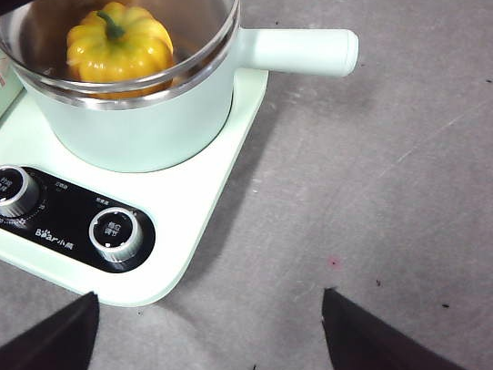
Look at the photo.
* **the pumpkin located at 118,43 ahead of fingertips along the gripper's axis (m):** 0.221
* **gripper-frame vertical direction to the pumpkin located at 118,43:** up
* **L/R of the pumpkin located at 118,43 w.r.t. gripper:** left
